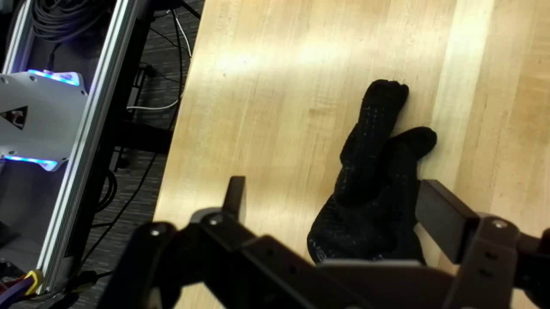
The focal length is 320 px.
Please identify which of the surface at 184,234 and the surface at 353,224 is nearest the camera.
surface at 184,234
the depth at the surface at 24,69? (in m) Digits only.
0.635
The surface at 415,203 closer than 0.12 m to the lens? Write 1 for yes and 0 for no.
0
does the surface at 177,167 exceed 0.66 m in distance from the camera
Write 1 for yes and 0 for no.
0
From where this photo was taken, how far away is the surface at 517,68? (in m) Digits only.
0.243
